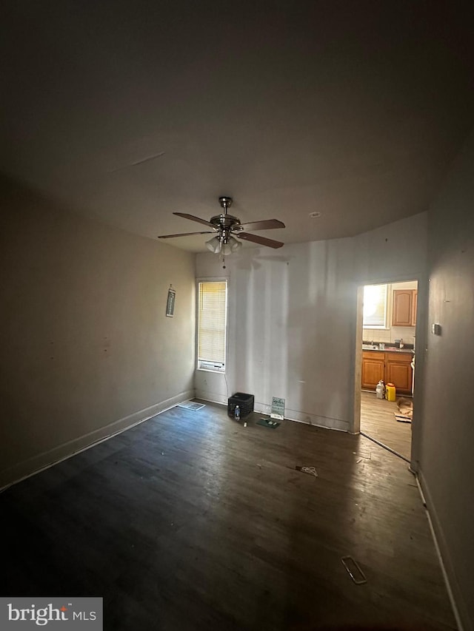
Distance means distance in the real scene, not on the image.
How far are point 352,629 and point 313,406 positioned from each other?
2.58 m

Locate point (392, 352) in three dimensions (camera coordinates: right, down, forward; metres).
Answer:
(3.05, 0.73, 5.05)

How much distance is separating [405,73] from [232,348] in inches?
152

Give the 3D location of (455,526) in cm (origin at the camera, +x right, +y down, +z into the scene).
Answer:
(135, 131, 159)

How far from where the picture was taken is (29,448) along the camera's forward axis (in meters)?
2.57

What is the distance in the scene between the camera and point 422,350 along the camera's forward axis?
261cm

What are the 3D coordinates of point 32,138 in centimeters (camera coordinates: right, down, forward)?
(-129, -112, 162)

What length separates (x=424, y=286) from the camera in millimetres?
2607

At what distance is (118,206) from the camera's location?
2.67 metres

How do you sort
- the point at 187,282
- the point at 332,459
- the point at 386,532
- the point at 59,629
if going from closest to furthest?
the point at 59,629 < the point at 386,532 < the point at 332,459 < the point at 187,282

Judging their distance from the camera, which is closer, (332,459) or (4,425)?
(4,425)

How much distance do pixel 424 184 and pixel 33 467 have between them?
4.44 meters

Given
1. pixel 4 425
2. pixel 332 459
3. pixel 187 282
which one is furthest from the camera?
pixel 187 282

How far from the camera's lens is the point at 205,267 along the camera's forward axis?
15.5ft

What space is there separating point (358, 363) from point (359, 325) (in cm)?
51

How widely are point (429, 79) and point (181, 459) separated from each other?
3537mm

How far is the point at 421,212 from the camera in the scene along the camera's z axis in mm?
2654

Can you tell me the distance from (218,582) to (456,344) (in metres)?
2.15

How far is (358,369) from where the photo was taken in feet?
11.4

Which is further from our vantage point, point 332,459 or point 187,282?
point 187,282

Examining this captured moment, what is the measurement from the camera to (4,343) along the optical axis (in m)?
2.38

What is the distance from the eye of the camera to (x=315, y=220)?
2.92 meters

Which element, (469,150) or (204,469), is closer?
(469,150)
